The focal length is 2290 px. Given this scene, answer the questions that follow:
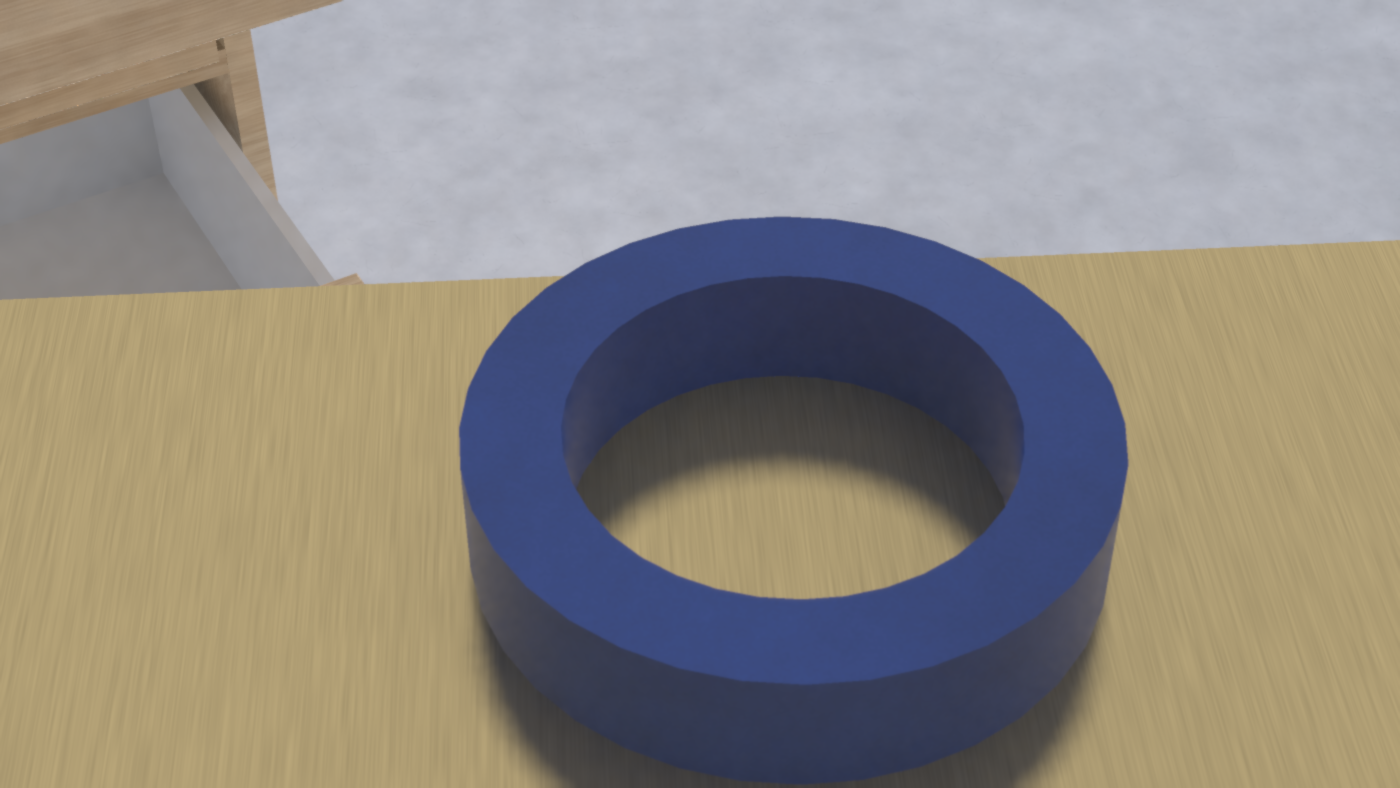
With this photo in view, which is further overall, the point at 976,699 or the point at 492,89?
the point at 492,89

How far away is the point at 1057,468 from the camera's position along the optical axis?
0.369 m

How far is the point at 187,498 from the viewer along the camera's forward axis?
39.7 centimetres

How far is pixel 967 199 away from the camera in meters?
1.861

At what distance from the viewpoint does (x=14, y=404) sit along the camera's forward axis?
1.361 feet

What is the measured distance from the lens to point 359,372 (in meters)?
0.421

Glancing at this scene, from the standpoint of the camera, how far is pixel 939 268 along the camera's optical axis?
0.405 m

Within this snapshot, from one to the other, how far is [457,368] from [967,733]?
0.123 meters

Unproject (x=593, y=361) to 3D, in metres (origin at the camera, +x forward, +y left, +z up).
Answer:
(0.391, 0.018, 0.006)

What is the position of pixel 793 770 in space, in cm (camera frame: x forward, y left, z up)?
(35.0, -1.4, -5.8)

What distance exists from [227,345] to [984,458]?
142mm

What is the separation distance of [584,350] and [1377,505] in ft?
0.458

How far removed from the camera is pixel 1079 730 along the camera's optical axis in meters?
0.360

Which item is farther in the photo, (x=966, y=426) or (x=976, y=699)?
(x=966, y=426)

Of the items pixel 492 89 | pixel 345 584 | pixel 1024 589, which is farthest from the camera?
pixel 492 89

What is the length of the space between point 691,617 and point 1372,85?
1.756 meters

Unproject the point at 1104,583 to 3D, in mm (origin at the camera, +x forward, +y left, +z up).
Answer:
(371, -66, -31)

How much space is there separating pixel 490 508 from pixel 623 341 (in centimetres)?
4.8

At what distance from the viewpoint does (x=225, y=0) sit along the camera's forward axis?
0.926m

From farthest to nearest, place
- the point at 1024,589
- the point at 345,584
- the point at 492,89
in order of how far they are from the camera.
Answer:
the point at 492,89
the point at 345,584
the point at 1024,589

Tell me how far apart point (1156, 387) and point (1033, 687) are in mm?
81

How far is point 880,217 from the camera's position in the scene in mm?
1844
